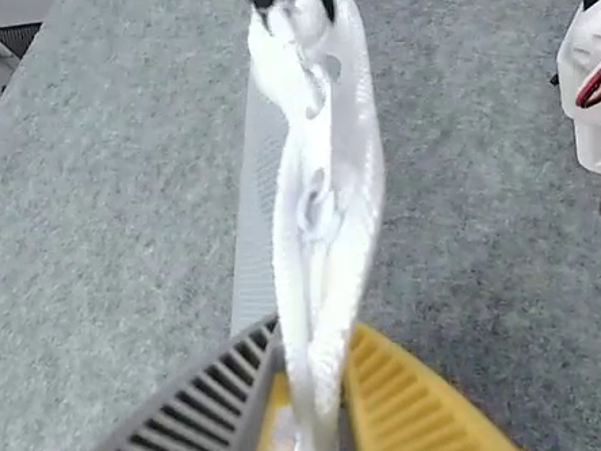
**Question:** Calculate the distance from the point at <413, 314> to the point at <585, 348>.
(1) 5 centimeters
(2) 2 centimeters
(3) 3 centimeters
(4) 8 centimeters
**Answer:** 4

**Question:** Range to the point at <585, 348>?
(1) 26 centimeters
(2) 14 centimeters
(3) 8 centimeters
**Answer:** 1

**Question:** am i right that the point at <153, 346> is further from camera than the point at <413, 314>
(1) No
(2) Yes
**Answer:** 2

